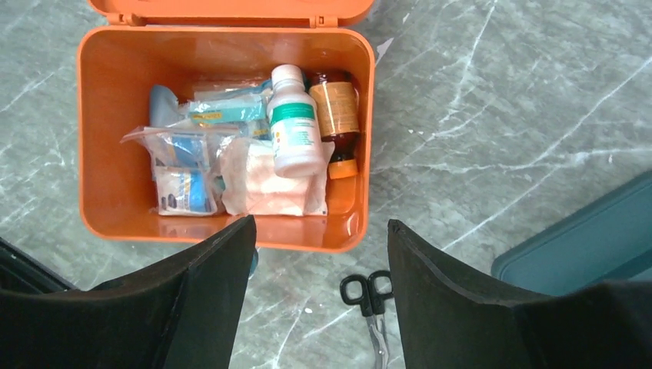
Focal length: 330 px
Which way should the end effector shift to line up with the scissors, left or right?

right

Estimate how much forward motion is left before the fingertips come level with the scissors. I need it in cm.

6

